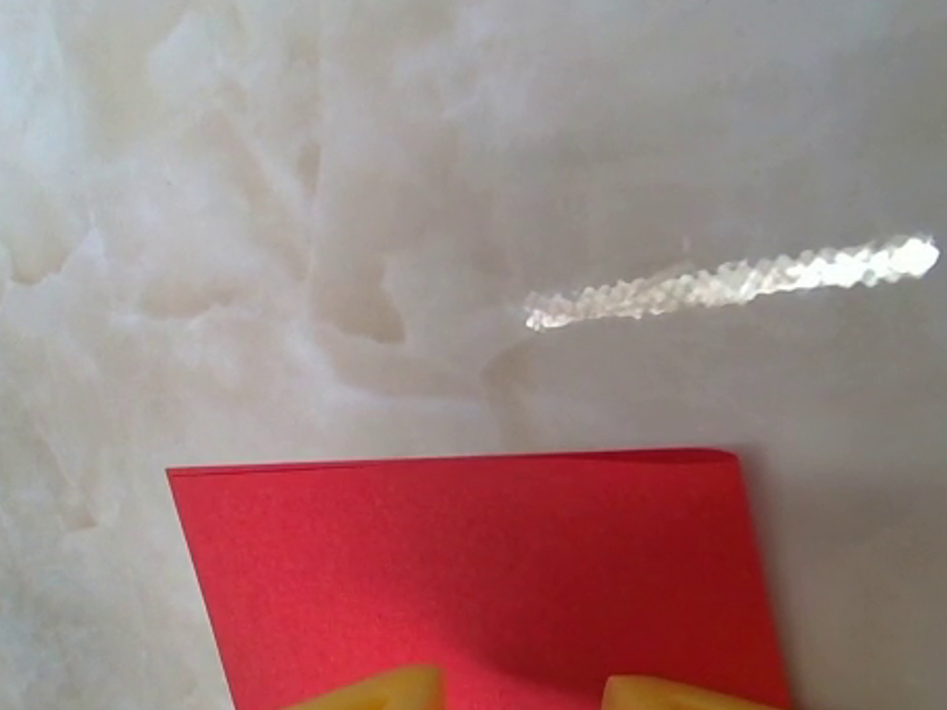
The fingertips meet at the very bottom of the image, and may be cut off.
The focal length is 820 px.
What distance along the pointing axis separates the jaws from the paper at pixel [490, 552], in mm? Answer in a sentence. For the fingertips to be even with the paper at pixel [490, 552], the arm must advance 10mm.
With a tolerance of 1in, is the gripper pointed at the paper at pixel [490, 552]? yes
